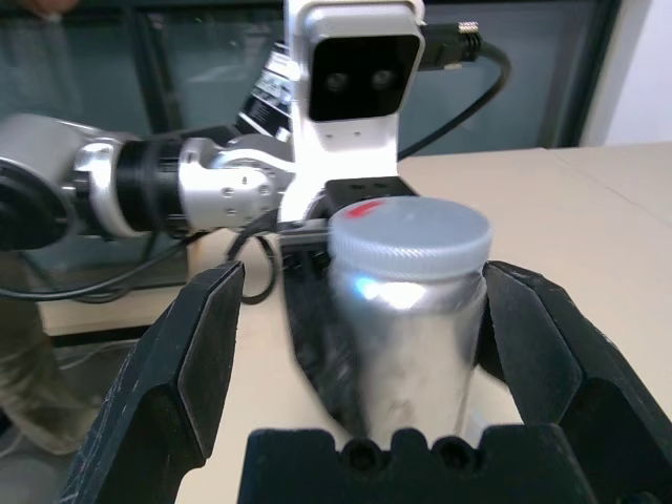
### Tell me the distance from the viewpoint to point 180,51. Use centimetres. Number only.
110.6

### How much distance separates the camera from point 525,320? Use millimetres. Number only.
100

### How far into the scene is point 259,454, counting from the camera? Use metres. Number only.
0.061

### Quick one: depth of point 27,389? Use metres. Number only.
0.816

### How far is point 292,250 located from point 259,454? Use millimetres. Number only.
111

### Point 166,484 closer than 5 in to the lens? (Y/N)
Y

